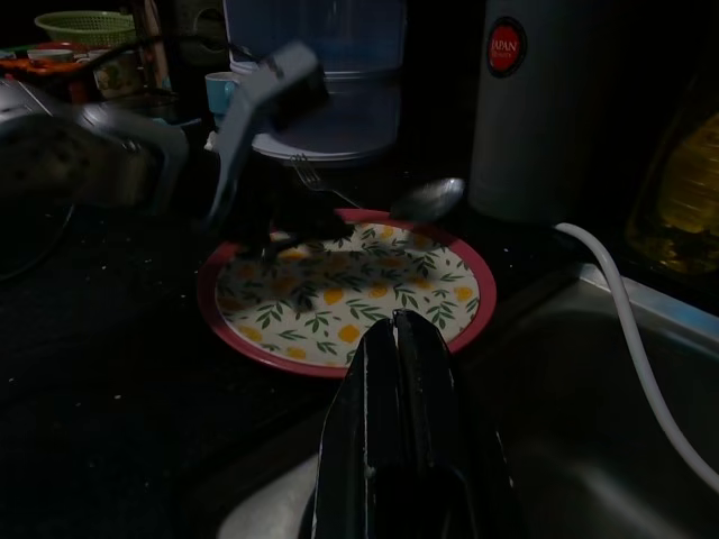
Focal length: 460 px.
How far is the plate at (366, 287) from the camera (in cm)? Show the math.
Physical size ≈ 21.0 cm
Edge pixels: (208, 322), (484, 262)
Apparent size = √((484 - 208)² + (322 - 262)²) = 282 px
Depth = focal length × physical size / apparent size = 460 × 21.0 / 282 = 34.3 cm
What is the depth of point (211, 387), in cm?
26.6
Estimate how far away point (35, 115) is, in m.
0.22
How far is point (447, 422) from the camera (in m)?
0.07
